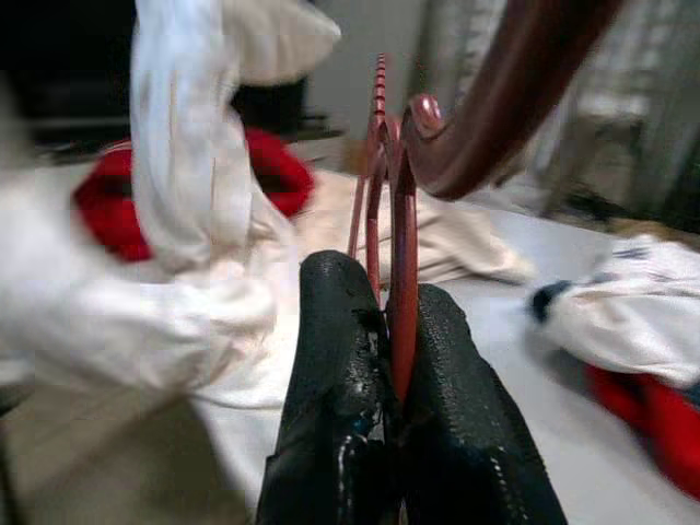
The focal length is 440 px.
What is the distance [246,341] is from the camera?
316 millimetres

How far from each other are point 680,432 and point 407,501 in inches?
11.92

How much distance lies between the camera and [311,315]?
7.3cm

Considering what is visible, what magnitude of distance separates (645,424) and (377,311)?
1.053 ft

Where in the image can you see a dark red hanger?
[492,98]

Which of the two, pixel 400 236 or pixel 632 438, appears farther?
pixel 632 438

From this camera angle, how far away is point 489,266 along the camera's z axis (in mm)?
535

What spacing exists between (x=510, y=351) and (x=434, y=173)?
14.41 inches

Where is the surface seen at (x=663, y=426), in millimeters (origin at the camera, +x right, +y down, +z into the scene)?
(202, 108, 284)

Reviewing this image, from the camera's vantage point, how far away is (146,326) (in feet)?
0.904

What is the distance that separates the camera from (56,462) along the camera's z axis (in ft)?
2.633

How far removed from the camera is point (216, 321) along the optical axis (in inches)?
11.55

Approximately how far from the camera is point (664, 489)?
0.881ft

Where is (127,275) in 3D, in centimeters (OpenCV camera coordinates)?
(-25.4, 2.0, 50.5)

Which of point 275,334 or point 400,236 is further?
point 275,334

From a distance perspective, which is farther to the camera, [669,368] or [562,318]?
[562,318]

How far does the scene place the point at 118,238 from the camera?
497mm

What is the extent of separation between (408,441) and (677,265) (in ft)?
2.061
